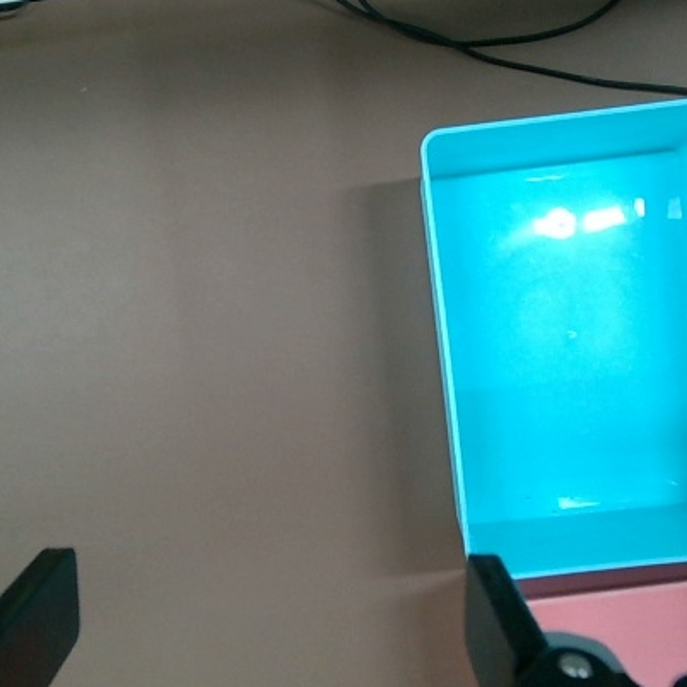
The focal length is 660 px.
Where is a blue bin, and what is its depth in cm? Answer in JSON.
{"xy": [607, 243], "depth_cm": 55.9}
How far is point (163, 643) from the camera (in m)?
0.57
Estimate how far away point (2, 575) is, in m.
0.58
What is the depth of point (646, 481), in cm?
55.5
